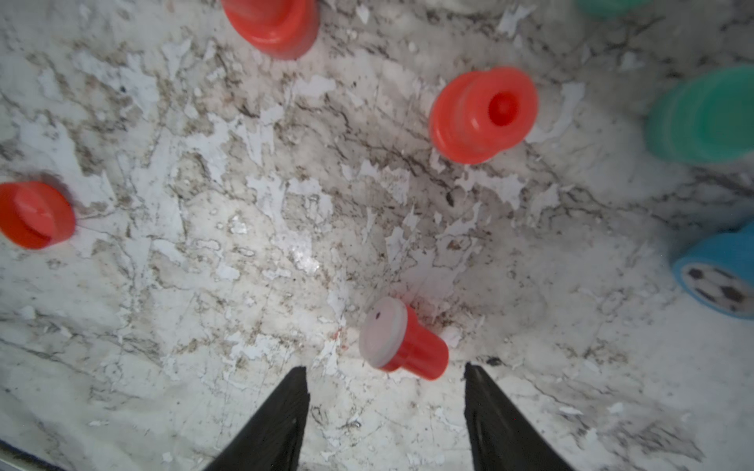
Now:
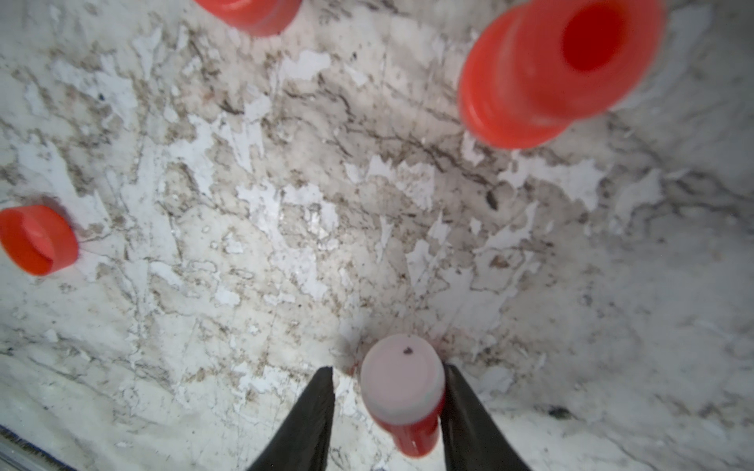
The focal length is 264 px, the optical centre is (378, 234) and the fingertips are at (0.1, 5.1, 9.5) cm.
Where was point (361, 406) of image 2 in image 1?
[342, 366]
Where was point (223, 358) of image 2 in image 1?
[217, 329]
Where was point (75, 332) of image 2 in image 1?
[58, 308]
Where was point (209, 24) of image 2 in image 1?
[235, 43]
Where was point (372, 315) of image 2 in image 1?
[355, 287]
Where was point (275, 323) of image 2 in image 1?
[271, 295]
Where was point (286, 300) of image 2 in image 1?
[282, 275]
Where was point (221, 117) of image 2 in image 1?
[238, 118]
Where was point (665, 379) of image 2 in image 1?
[562, 331]
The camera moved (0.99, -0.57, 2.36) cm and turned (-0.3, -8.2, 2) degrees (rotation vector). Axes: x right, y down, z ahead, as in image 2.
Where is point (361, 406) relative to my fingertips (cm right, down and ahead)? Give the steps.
In image 1: (342, 366)
Lens distortion: small
Without the rotation = (342, 366) rotated by (0.3, 8.2, -2) degrees = (385, 364)
Disparity in y = 364 - 406 = -42 px
Pixels from centre = 364 - 234 = 130 px
Depth = (focal length * move down - pixels from centre * move ahead) / disparity = (264 * (-0.57) - 130 * 2.36) / (-42) = (-150.48 - 306.8) / (-42) = -457.28 / (-42) = 10.9 cm
Right of the camera ~ -0.7 cm
Down from the camera ~ 6.7 cm
Offset = (right, down, depth) - fingertips = (-0.7, 6.7, 10.9) - (0.1, 5.1, 9.5) = (-0.8, 1.6, 1.4) cm
If I closed now, would that point be between the fingertips? no
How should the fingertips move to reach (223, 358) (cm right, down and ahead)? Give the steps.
In image 1: (217, 329)
Lens distortion: small
Without the rotation = (217, 329) rotated by (0.3, 8.2, -2) degrees = (268, 325)
Disparity in x = 268 - 223 = 45 px
Pixels from centre = 268 - 378 = -110 px
Depth = (focal length * move right - pixels from centre * move ahead) / disparity = (264 * 0.99 - (-110) * 2.36) / 45 = (261.36 - (-259.6)) / 45 = 520.96 / 45 = 11.6 cm
Right of the camera ~ -6.9 cm
Down from the camera ~ 5.1 cm
Offset = (right, down, depth) - fingertips = (-6.9, 5.1, 11.6) - (0.1, 5.1, 9.5) = (-7.0, 0.0, 2.1) cm
If I closed now, would that point be between the fingertips? no
